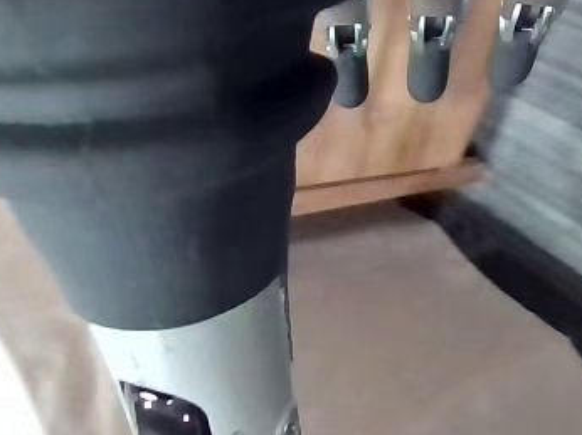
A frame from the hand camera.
<question>Looking at this photo, what's the depth of the spot at pixel column 404, row 180?</question>
<answer>68.9cm</answer>
<question>Looking at this photo, what's the depth of the spot at pixel column 111, row 407?</question>
<answer>44.1cm</answer>
<question>Looking at this photo, what's the depth of the spot at pixel column 364, row 175?</question>
<answer>64.8cm</answer>
